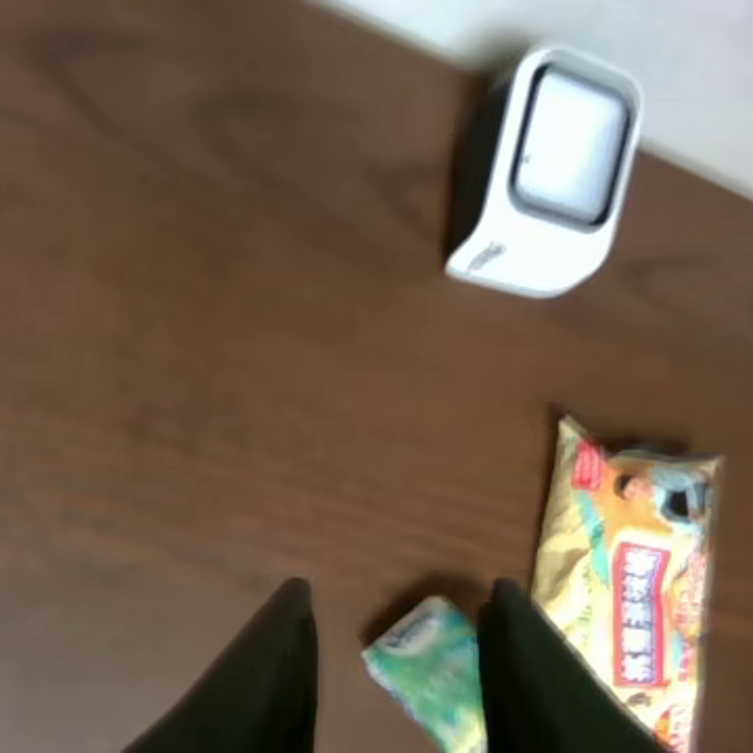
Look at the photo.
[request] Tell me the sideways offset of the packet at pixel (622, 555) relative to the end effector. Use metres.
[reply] Right: 0.137 m
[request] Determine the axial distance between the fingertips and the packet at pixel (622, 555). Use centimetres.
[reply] 24.5 cm
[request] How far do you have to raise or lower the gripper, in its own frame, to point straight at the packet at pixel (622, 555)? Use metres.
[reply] Down: 0.200 m
